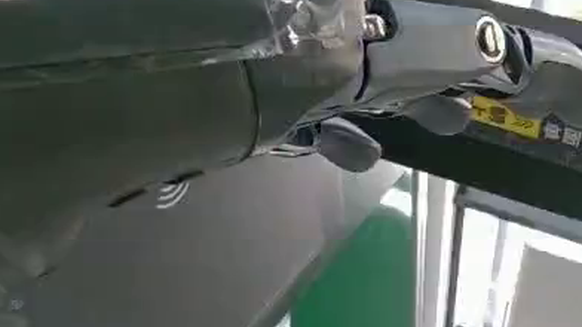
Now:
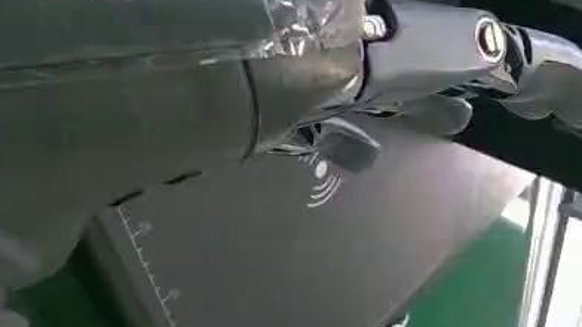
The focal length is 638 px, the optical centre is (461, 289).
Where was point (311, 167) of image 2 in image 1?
hidden
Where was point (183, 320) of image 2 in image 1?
out of view
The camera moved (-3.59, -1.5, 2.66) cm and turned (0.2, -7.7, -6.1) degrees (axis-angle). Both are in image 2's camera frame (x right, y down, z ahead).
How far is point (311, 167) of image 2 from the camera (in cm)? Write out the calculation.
Same point in image 1: hidden, so can't triangulate
Depth ≈ 40.4 cm
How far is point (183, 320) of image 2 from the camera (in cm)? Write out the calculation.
Same point in image 1: out of view, so can't triangulate
Depth ≈ 35.2 cm
